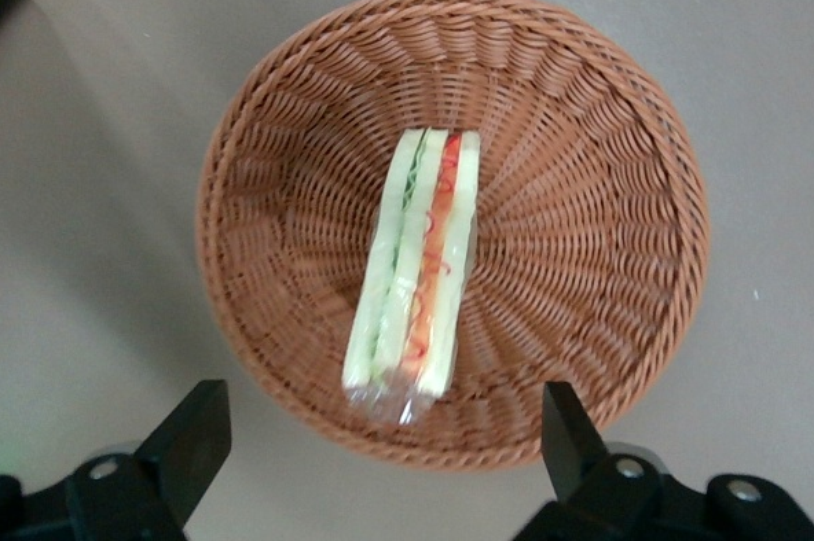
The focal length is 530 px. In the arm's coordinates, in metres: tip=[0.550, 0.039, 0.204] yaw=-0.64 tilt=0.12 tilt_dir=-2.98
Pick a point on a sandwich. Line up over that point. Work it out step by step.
Sandwich: pixel (414, 272)
Going straight down, the gripper lands at: (422, 269)
Gap right in the picture ≈ -0.004 m
Gap up in the picture ≈ -0.002 m
Picture right, in the arm's axes = (cos(yaw), sin(yaw)) = (cos(-0.64), sin(-0.64)) = (0.802, -0.597)
Picture up, in the arm's axes = (-sin(yaw), cos(yaw)) = (0.597, 0.802)
Move = gap right × picture right + gap up × picture up = -0.004 × (0.802, -0.597) + (-0.002) × (0.597, 0.802) = (-0.004, 0.001) m
Goal = tip + move = (0.550, 0.039) + (-0.004, 0.001) = (0.546, 0.040) m
Length of the move = √((-0.004)² + 0.001²) = 0.004 m
Already lined up (within 0.02 m)? 0.004 < 0.02, so yes
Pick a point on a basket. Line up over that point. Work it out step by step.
Basket: pixel (578, 184)
Going straight down, the gripper lands at: (422, 269)
Gap right in the picture ≈ 0.090 m
Gap up in the picture ≈ 0.028 m
Picture right, in the arm's axes = (cos(yaw), sin(yaw)) = (cos(-0.64), sin(-0.64)) = (0.802, -0.597)
Picture up, in the arm's axes = (-sin(yaw), cos(yaw)) = (0.597, 0.802)
Move = gap right × picture right + gap up × picture up = 0.090 × (0.802, -0.597) + 0.028 × (0.597, 0.802) = (0.089, -0.031) m
Goal = tip + move = (0.550, 0.039) + (0.089, -0.031) = (0.639, 0.008) m
Length of the move = √(0.089² + (-0.031)²) = 0.094 m
Already lined up (within 0.02 m)? 0.094 ≥ 0.02, so no
